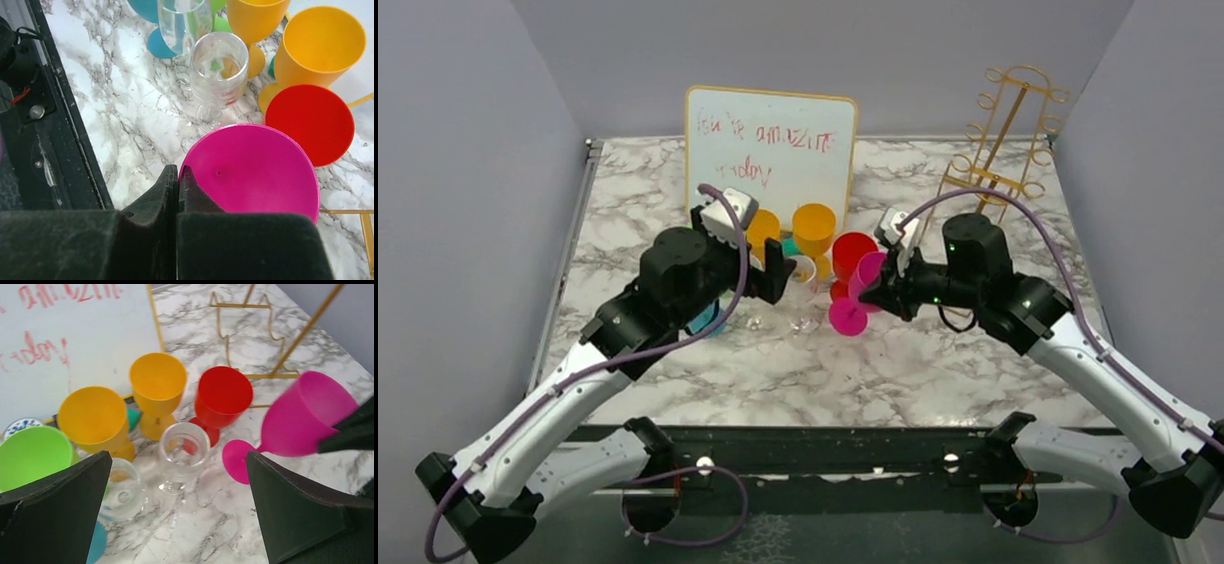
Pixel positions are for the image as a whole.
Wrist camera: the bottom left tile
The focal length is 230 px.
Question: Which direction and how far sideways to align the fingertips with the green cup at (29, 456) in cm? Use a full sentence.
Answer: The arm's lateral step to align the jaws with the green cup at (29, 456) is 20.0 centimetres to the left.

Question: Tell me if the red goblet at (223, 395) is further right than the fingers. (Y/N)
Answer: Y

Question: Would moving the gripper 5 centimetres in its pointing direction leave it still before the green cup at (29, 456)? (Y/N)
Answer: Y

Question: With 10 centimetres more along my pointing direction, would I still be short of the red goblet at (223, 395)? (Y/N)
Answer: Y

